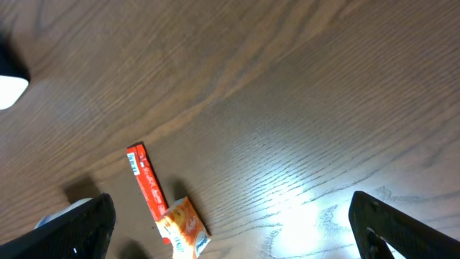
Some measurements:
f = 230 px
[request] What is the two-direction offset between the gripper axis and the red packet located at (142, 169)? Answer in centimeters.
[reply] It's 12.5 centimeters left and 12.3 centimeters down.
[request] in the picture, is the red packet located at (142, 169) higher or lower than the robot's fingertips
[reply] The red packet located at (142, 169) is higher in the picture.
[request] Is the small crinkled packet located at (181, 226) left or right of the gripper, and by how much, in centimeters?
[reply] Approximately 6.0 centimeters left.
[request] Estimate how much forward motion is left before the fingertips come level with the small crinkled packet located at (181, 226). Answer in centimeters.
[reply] 14.5 centimeters along the approach axis.
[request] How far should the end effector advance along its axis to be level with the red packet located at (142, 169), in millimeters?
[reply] 210 millimeters more.
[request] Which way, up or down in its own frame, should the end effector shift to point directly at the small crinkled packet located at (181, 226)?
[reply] Shift down.
